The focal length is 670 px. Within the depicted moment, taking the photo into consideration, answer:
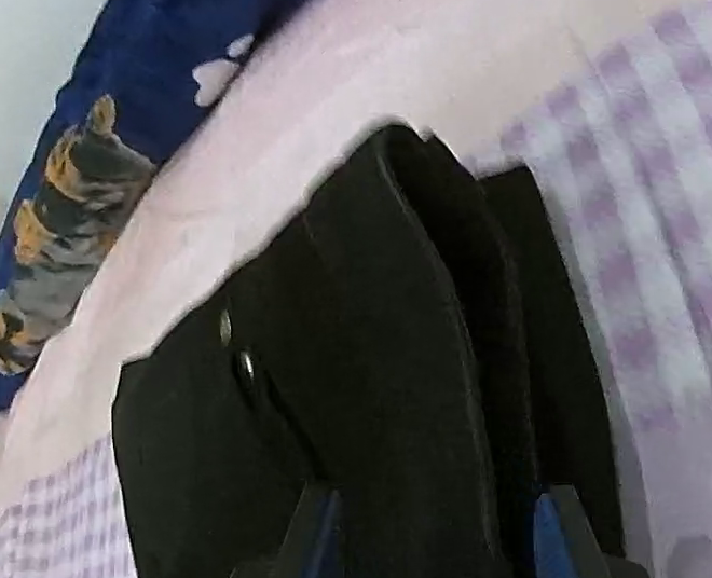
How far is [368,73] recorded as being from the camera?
36.4 centimetres

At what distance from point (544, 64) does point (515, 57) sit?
2.0 centimetres

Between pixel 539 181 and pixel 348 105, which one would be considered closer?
pixel 539 181

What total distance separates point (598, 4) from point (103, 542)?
0.469 meters

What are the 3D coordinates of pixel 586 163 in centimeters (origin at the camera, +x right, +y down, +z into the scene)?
(7.9, -4.5, 22.1)

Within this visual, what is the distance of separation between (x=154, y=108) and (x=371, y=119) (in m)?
0.234

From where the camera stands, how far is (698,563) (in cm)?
14.4

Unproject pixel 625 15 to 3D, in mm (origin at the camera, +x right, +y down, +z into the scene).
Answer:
(103, -110, 233)

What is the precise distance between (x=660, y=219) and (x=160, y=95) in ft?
1.343

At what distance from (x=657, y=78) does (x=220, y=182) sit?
0.326 metres

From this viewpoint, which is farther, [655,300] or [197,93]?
[197,93]

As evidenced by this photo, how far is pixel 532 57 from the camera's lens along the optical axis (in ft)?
0.878

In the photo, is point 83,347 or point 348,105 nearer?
point 348,105

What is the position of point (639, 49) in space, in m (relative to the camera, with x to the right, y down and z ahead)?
(0.102, -0.091, 0.221)

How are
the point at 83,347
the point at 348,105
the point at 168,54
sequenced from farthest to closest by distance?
the point at 83,347, the point at 168,54, the point at 348,105

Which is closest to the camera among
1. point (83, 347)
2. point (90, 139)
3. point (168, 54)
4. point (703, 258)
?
point (703, 258)

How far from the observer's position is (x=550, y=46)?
0.260 metres

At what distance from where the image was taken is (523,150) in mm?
251

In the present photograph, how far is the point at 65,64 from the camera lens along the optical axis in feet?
2.037

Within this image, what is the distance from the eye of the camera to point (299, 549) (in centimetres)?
9.4

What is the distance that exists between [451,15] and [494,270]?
0.649 ft

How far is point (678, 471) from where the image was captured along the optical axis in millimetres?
158

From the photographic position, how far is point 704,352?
0.537ft
